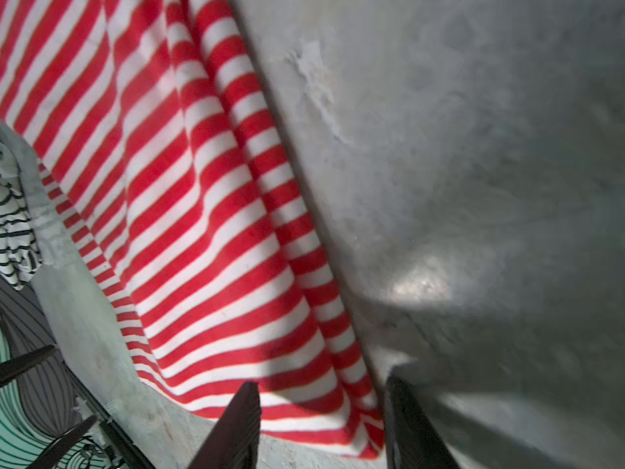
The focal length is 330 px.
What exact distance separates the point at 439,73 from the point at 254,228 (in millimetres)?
53

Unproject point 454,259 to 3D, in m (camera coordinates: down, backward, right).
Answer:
(0.005, -0.070, 0.030)

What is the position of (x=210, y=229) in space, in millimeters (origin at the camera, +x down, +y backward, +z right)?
(-2, -92, -28)

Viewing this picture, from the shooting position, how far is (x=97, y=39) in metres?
0.104

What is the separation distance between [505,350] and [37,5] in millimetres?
176

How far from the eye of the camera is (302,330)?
9.0 centimetres

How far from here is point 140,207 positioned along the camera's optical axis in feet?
0.364

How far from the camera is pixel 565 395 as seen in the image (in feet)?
0.219

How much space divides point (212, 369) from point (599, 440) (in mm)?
105

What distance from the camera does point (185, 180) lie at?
0.099 metres

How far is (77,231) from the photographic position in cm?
19.4

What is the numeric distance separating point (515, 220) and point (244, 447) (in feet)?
0.255

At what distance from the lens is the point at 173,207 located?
0.344ft

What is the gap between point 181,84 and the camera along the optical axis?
0.081m

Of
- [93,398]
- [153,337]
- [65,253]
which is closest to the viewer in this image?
[153,337]

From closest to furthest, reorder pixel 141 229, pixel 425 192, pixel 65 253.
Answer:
pixel 425 192, pixel 141 229, pixel 65 253

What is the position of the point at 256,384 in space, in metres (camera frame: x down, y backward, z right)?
(0.039, -0.096, -0.016)

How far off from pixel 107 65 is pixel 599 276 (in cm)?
14.0

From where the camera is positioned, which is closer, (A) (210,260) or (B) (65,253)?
(A) (210,260)

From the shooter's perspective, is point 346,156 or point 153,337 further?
point 153,337

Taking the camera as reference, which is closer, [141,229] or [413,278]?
[413,278]

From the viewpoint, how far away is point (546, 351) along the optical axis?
6.6cm

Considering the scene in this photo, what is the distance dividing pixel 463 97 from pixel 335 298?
0.055 meters
